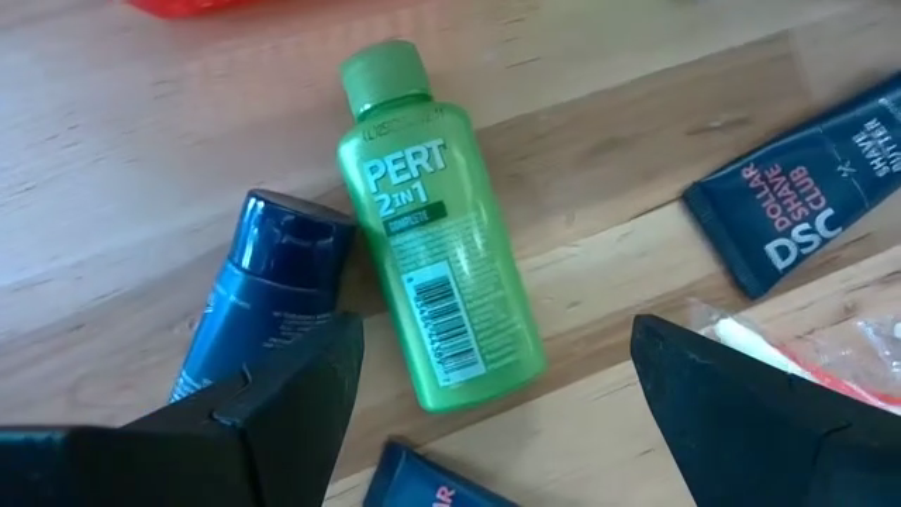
Counting the blue tube and the green bottle @ (438, 254), how many lie further left in the image than the green bottle @ (438, 254): one or none? Answer: one
If a sheet slid horizontally across the camera's lens and covered the blue tube before the green bottle @ (438, 254), which side did it come in from, left or right? Answer: left
